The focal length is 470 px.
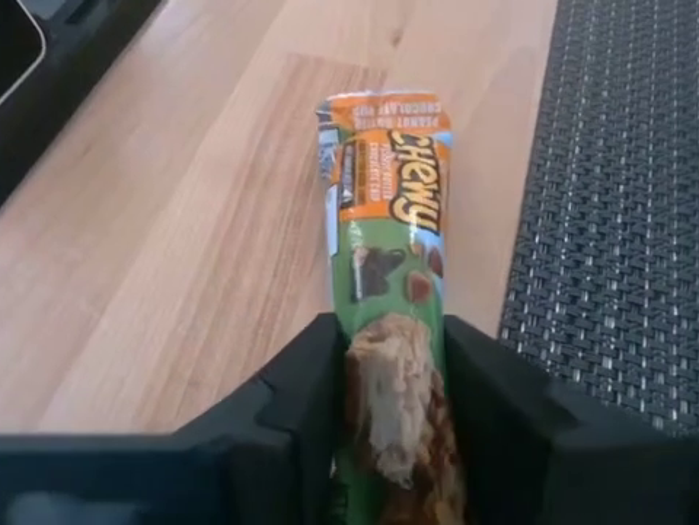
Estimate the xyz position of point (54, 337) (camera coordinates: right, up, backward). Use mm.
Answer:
(-74, -19, -118)

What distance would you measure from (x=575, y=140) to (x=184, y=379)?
13.2 cm

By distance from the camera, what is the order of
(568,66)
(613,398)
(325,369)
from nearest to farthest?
(325,369) < (613,398) < (568,66)

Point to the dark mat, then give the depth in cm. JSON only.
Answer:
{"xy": [673, 190], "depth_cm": 13.6}

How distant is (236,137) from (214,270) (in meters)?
0.047

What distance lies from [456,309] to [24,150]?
0.450 ft

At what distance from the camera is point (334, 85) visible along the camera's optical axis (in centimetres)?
15.9

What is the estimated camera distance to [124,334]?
4.66 inches

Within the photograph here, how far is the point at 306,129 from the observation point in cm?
15.0

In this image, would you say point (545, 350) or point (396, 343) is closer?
point (396, 343)

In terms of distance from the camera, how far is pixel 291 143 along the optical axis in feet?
0.483

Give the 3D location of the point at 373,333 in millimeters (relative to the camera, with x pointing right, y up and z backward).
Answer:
(5, -14, -93)

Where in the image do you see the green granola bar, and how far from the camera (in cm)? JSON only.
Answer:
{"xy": [386, 250], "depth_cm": 10.2}

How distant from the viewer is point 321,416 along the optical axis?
7.8 centimetres

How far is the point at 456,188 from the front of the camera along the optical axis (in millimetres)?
138

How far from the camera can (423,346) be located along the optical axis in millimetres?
91

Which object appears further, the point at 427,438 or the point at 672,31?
the point at 672,31

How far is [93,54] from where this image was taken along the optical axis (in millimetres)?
163

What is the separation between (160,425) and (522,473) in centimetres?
7.9
